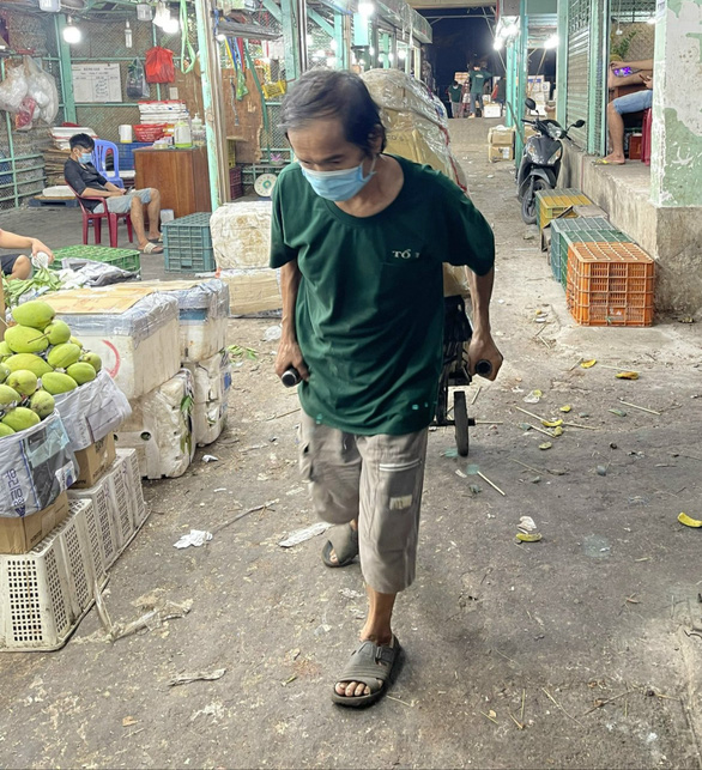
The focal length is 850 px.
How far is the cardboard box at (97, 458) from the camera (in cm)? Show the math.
Opposite edges: (113, 434), (75, 488)
Real size ≈ 26.7 cm
Apparent size = √((113 - 75)² + (488 - 434)²) = 66 px
Distance from the camera = focal length × real size / apparent size = 850 × 26.7 / 66 = 343.9 cm
